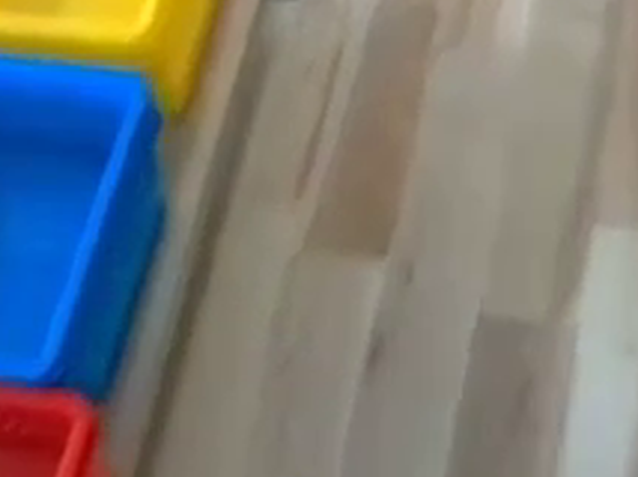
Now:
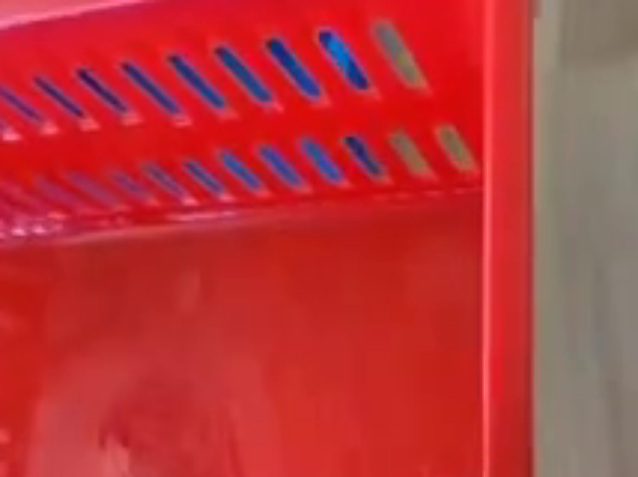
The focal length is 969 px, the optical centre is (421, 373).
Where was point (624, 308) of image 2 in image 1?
[296, 437]
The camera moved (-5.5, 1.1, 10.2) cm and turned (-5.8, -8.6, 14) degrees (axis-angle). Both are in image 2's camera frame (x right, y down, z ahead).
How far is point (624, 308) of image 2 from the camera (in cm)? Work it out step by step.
In image 1: (296, 437)
Lens distortion: small
Corrected for the turn = (296, 437) rotated by (5.8, 8.6, -14) degrees = (448, 350)
Shift in x = 448 - 624 = -176 px
Pixels from centre = 448 - 421 = 27 px
Depth = (focal length * move right - pixels from centre * move ahead) / shift = (969 * (-5.5) - 27 * 10.2) / (-176) = (-5329.5 - 275.4) / (-176) = -5604.9 / (-176) = 31.8 cm
